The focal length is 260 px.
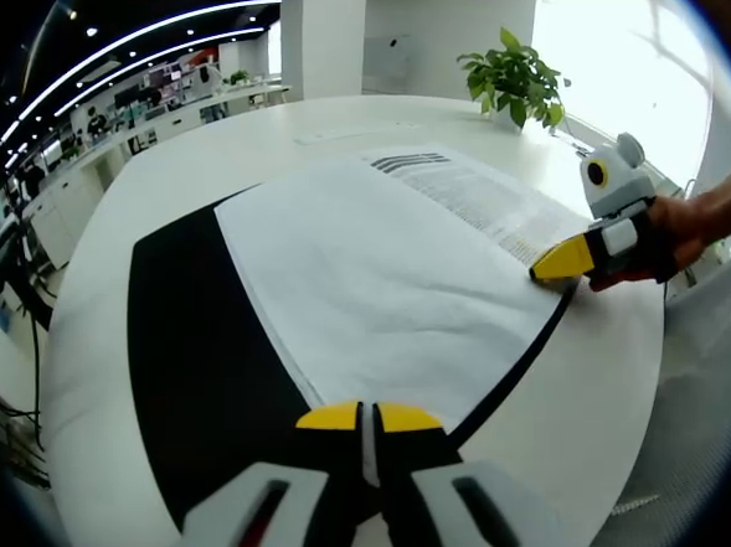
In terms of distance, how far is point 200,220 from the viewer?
23.9 centimetres

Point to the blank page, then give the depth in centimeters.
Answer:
(377, 275), 18.0 centimeters

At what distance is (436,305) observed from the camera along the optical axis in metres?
0.16

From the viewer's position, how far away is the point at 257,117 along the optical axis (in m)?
0.64

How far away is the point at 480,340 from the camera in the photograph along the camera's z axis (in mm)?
143

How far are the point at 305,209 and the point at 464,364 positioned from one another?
0.19 metres

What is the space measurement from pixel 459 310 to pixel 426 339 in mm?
32

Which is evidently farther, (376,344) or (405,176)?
(405,176)

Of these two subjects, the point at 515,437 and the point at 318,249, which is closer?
the point at 515,437

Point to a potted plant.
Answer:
[516,77]

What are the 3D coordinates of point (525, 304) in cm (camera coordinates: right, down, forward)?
(11.4, 2.1, 16.1)

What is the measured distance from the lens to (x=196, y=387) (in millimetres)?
119

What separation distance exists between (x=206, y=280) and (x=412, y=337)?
6.21 inches

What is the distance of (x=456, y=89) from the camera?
2.13m

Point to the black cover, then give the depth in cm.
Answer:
(205, 370), 12.8 cm

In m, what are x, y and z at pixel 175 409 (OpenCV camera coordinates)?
(-0.111, 0.078, 0.107)

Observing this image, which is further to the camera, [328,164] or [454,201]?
[328,164]

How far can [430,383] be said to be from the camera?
0.13 m

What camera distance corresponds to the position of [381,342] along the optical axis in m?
0.14

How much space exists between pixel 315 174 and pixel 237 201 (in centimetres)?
9.8
